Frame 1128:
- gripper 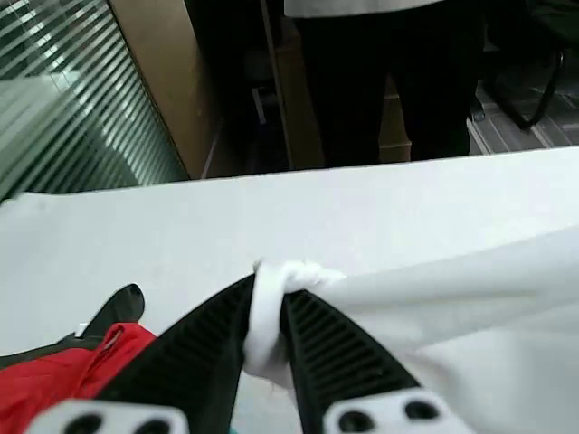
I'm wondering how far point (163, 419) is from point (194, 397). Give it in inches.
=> 0.4 in
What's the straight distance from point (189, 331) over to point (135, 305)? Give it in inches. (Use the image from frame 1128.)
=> 13.0 in
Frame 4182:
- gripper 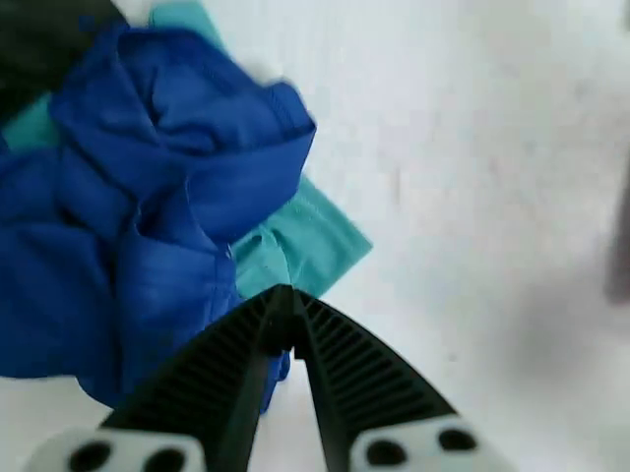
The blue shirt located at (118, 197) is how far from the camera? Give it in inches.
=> 7.8 in
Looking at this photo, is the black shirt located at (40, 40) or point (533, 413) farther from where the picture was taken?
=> point (533, 413)
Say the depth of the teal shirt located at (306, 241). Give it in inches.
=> 9.8 in
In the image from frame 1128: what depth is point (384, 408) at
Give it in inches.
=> 2.9 in
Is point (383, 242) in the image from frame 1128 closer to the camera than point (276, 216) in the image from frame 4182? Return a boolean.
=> false
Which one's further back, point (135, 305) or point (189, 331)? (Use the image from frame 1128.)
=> point (135, 305)
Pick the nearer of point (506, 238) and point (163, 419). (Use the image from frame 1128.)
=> point (163, 419)
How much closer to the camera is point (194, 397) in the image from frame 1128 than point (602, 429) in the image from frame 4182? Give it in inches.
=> 7.1 in
